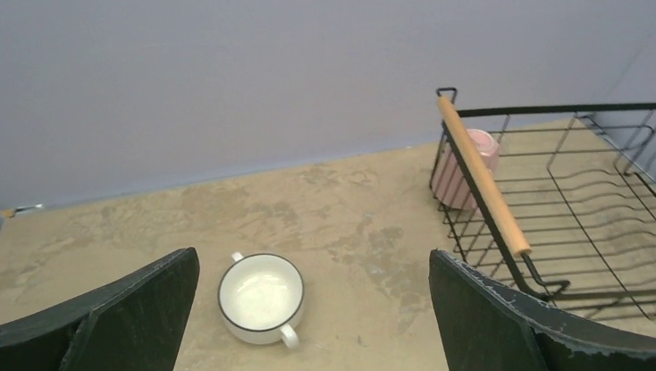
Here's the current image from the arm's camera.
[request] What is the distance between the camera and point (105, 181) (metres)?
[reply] Around 0.634 m
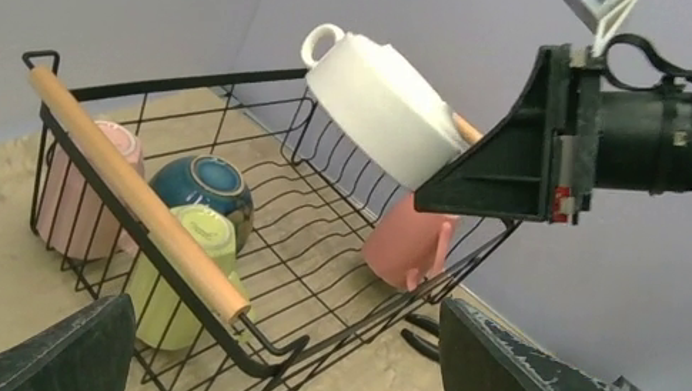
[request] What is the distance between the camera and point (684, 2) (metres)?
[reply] Around 0.680 m
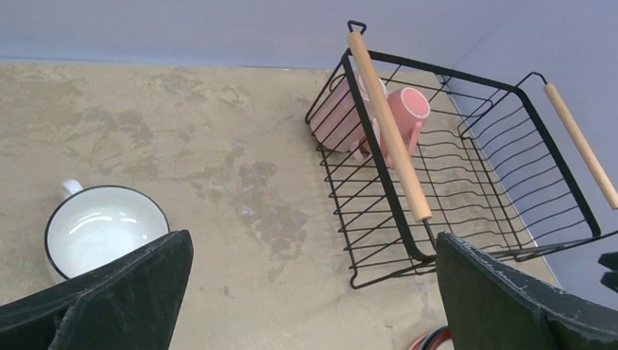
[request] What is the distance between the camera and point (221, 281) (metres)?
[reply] Around 0.480 m
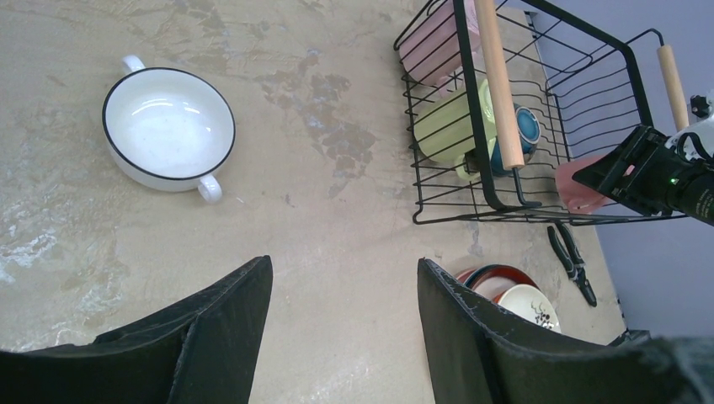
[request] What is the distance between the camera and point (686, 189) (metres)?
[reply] Around 0.435 m
